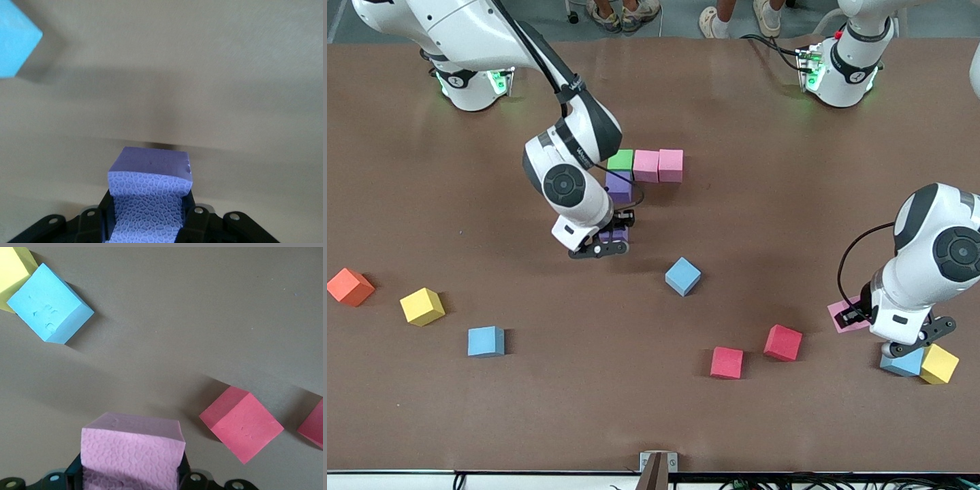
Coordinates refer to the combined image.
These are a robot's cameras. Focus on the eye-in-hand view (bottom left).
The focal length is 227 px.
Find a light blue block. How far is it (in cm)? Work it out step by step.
Location: (49, 303)
Opposite edges: (26, 282), (75, 332)
Span in pixels = √((75 − 26)² + (332 − 282)²) = 70 px
Real span ≈ 7.9 cm
Distance = focal length × real span / span in pixels = 227 × 7.9 / 70 = 25.6 cm
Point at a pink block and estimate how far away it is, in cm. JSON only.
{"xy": [133, 449], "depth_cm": 12.5}
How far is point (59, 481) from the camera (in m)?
0.10
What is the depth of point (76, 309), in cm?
24.7
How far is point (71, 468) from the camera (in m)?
0.12
